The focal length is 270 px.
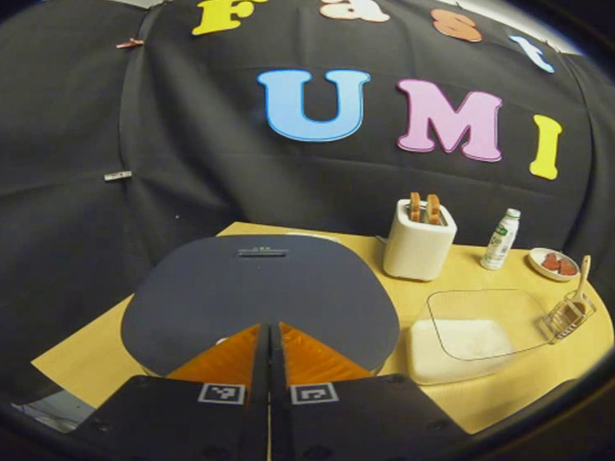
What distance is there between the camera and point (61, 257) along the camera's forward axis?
56.3 centimetres

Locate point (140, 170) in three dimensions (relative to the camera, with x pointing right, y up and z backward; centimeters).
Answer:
(-59.3, 24.7, -78.7)

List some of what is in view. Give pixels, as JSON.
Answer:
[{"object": "rice cooker", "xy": [261, 300]}]

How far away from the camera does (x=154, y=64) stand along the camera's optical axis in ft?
1.987

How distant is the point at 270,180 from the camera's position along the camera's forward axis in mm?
806

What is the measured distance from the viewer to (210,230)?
922 mm

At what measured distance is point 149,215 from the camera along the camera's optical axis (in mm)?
862

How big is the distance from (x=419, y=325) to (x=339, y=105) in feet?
2.178

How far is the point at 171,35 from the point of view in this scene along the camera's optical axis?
0.556 meters

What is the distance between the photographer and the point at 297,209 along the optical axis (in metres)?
0.853

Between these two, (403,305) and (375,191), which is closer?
(403,305)

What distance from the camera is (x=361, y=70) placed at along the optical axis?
2.053ft

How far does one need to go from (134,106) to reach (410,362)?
1076 mm

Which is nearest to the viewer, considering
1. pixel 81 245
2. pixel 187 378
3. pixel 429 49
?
pixel 187 378

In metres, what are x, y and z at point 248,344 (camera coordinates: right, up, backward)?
(-0.026, -0.062, -0.113)

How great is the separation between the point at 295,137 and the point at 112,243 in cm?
77.8

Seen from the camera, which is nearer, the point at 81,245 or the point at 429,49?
the point at 429,49

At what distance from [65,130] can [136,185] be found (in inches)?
14.49
